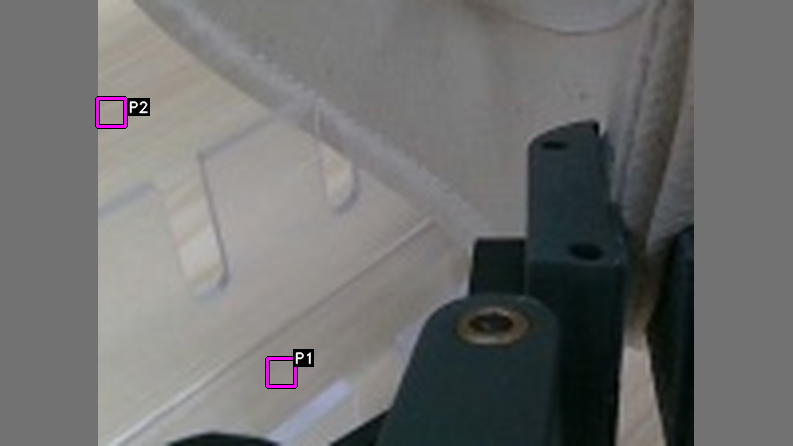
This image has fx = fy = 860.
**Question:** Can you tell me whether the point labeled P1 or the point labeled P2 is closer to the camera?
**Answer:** The point labeled P1.

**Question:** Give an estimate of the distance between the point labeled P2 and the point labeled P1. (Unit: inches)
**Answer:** Roughly 4.8 inches.

